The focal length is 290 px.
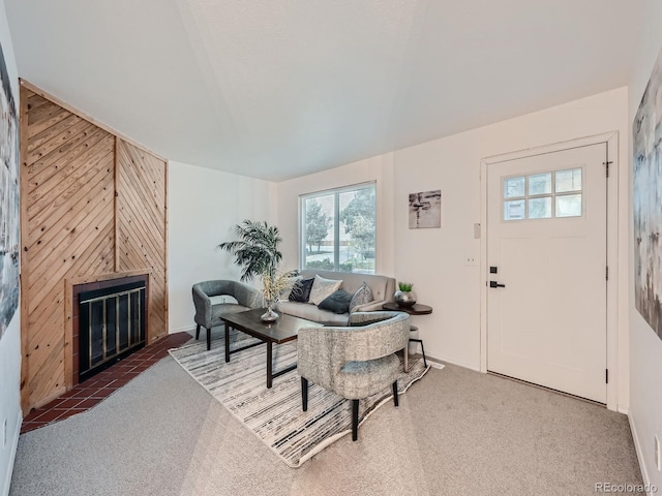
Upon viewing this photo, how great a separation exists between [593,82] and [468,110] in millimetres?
852

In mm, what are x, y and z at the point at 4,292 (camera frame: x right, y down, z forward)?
(-1624, 224, 1432)

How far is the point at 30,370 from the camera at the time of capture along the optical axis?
2277 millimetres

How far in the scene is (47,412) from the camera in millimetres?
2260

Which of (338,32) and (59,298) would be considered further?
(59,298)

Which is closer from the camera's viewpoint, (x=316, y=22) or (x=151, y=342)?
(x=316, y=22)

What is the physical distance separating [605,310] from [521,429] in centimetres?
121

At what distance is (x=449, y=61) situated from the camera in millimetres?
1908

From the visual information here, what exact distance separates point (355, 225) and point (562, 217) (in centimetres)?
253

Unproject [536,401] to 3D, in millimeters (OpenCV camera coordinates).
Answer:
(1726, 1291, 2418)

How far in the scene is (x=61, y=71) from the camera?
206 cm

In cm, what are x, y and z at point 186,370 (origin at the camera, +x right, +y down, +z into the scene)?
(-149, 126, 297)

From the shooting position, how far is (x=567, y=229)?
251 cm

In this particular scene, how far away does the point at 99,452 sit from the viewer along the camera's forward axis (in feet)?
5.99

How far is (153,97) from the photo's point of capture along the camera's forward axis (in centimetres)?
239

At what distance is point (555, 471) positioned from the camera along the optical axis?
1.68 meters

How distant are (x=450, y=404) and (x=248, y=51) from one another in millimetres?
2985

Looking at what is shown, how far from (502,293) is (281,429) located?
93.4 inches

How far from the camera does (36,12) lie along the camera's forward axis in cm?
153

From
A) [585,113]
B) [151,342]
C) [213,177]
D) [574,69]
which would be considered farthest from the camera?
[213,177]

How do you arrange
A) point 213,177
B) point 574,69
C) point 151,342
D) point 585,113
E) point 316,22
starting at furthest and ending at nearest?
point 213,177
point 151,342
point 585,113
point 574,69
point 316,22

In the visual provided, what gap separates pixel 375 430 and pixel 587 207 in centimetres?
248

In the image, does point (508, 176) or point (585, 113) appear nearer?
point (585, 113)
